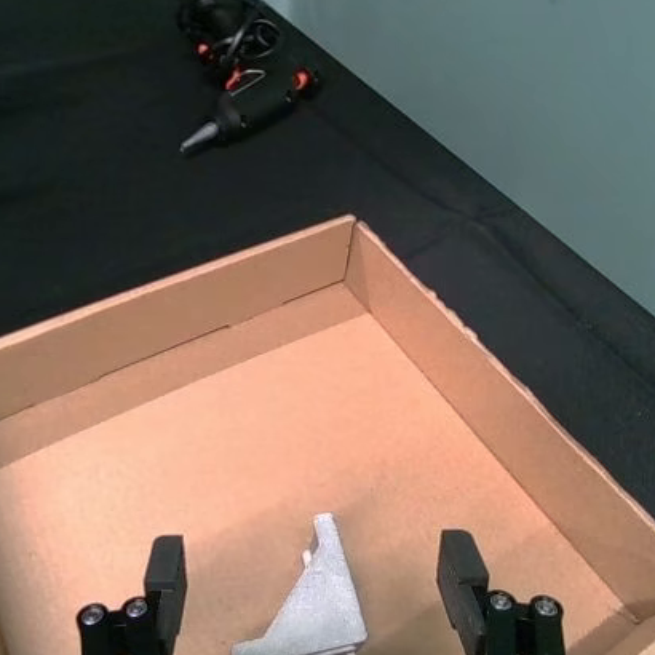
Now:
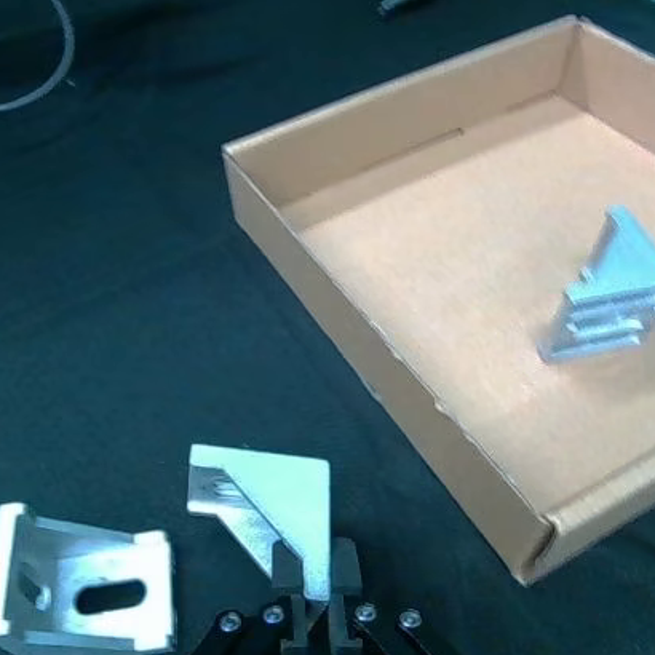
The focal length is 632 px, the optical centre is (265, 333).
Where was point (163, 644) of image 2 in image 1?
out of view
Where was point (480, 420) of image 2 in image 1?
out of view
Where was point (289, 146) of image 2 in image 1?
out of view
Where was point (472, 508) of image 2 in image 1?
out of view
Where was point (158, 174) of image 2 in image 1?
out of view
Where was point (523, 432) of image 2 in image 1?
out of view
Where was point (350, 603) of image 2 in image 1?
out of view
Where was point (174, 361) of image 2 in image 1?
out of view
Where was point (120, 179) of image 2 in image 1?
out of view
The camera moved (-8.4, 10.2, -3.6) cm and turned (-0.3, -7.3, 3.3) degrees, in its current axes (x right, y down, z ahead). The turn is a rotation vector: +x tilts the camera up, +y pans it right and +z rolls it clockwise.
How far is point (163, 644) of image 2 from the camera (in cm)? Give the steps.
Match in image 1: out of view, so can't triangulate
Estimated depth ≈ 17.7 cm
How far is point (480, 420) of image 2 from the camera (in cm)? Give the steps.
Match in image 1: out of view, so can't triangulate
Estimated depth ≈ 22.2 cm
